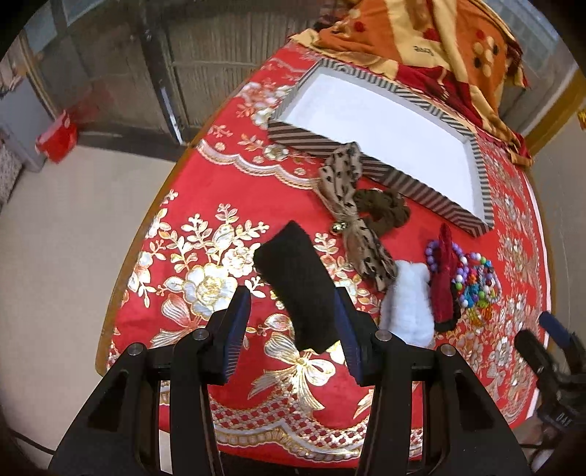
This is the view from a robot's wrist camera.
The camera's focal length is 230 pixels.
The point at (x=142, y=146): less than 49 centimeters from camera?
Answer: No.
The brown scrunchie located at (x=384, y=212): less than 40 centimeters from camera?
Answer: Yes.
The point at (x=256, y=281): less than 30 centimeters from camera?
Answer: Yes.
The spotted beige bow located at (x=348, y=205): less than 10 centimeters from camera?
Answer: No.
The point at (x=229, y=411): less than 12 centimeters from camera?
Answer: No.
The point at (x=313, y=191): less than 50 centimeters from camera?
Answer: Yes.
